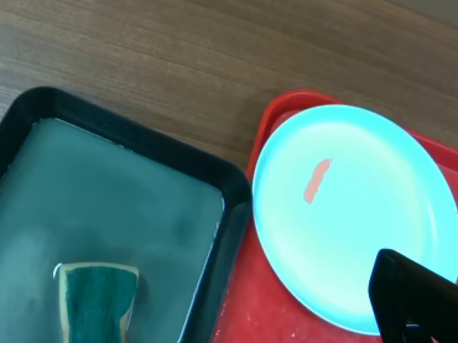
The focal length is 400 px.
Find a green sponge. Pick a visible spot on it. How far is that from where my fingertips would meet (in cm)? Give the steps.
Where the fingertips would meet: pixel (167, 272), depth ~ 9.5 cm
Green sponge: pixel (98, 284), depth ~ 27.1 cm
Ahead = object depth - fingertip depth = 27.1 - 9.5 = 17.6 cm
Right of the fingertips ~ -4.8 cm
Down from the fingertips ~ 7.0 cm
Straight-line distance = sqrt(ahead**2 + right**2 + down**2) = sqrt(17.6**2 + (-4.8)**2 + 7.0**2) = 19.5 cm
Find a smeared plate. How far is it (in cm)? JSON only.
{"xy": [342, 160], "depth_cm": 35.8}
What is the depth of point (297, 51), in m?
0.400
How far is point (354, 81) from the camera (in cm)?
39.9
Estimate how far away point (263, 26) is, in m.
0.403
